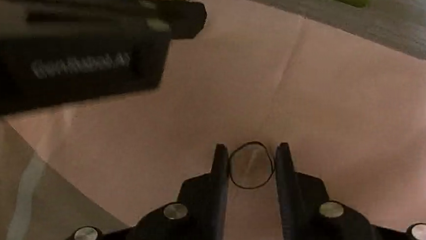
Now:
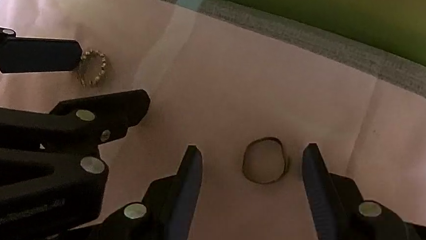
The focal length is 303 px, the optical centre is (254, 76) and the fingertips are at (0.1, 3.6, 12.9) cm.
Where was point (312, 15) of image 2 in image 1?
out of view
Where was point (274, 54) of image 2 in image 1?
[214, 4]
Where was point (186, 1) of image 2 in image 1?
out of view
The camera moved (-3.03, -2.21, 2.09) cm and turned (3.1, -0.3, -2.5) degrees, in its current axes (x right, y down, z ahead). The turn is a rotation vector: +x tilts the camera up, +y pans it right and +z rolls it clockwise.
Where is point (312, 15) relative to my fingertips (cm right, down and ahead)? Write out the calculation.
Same point in image 1: out of view, so can't triangulate
Depth ≈ 14.5 cm
Right of the camera = (x - centre x) * depth / focal length = (312 - 254) * 14.5 / 303 = 2.8 cm
Down from the camera = (y - centre y) * depth / focal length = (15 - 76) * 14.5 / 303 = -2.9 cm
Offset = (right, down, depth) - fingertips = (2.8, -2.9, 14.5) - (0.1, 3.6, 12.9) = (2.7, -6.5, 1.6) cm
Between the fingers? no
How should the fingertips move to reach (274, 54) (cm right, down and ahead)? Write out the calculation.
Same point in image 1: (214, 4)
Lens distortion: small
Without the rotation = (214, 4) rotated by (-3.1, 0.3, 2.5) degrees = (219, 20)
Disparity in x = 219 - 274 = -55 px
Pixels from centre = 219 - 254 = -35 px
Depth = (focal length * move right - pixels from centre * move ahead) / disparity = (303 * (-3.03) - (-35) * 2.09) / (-55) = (-918.09 - (-73.15)) / (-55) = -844.94 / (-55) = 15.4 cm
Right of the camera = (x - centre x) * depth / focal length = (274 - 254) * 15.4 / 303 = 1.0 cm
Down from the camera = (y - centre y) * depth / focal length = (54 - 76) * 15.4 / 303 = -1.1 cm
Offset = (right, down, depth) - fingertips = (1.0, -1.1, 15.4) - (0.1, 3.6, 12.9) = (0.9, -4.7, 2.5) cm
Between the fingers? no
